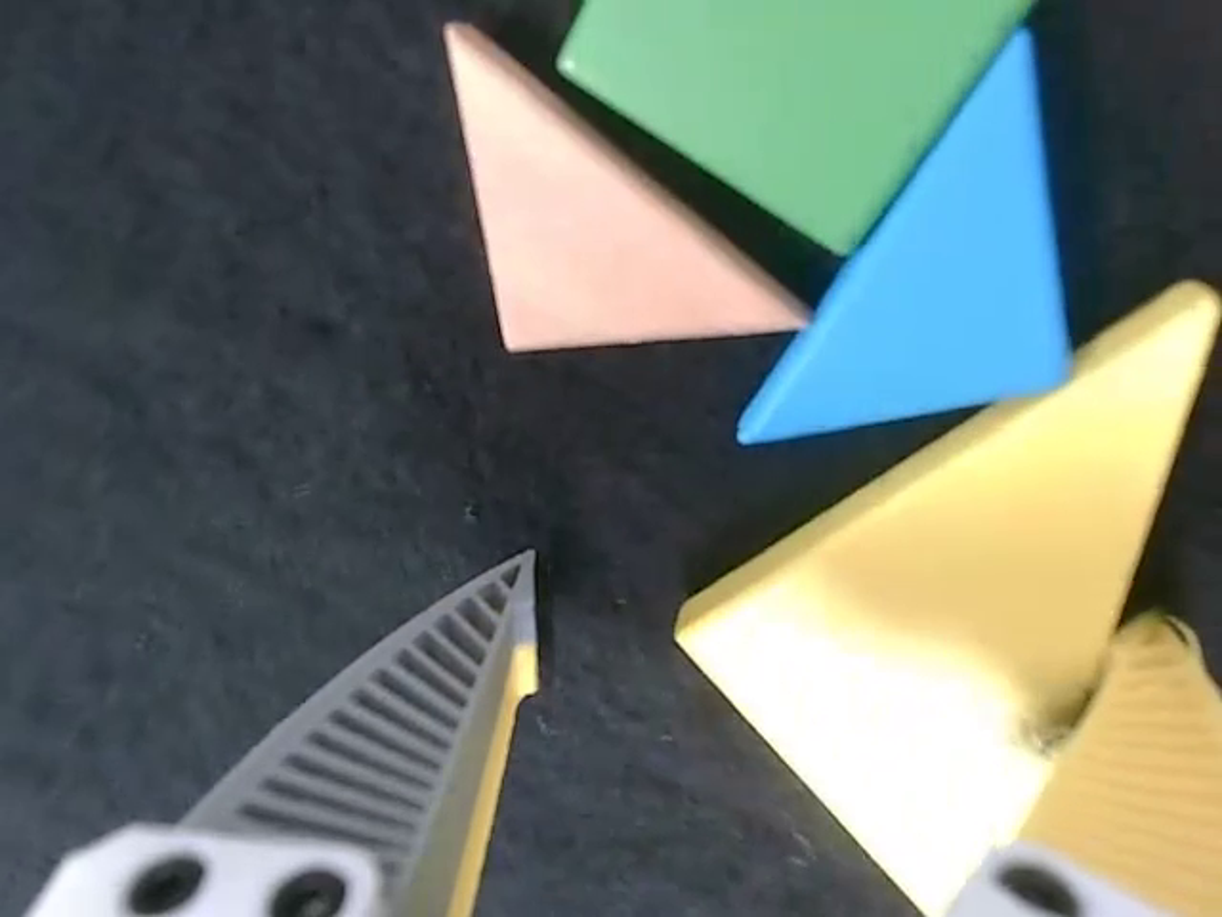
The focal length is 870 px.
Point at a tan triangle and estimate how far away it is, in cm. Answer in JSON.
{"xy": [573, 239], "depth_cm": 10.3}
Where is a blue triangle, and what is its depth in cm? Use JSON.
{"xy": [936, 306], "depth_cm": 9.5}
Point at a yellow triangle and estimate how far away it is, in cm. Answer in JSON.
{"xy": [955, 612], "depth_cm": 11.0}
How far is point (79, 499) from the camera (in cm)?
14.2
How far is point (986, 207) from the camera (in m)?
0.09
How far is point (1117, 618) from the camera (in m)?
0.11
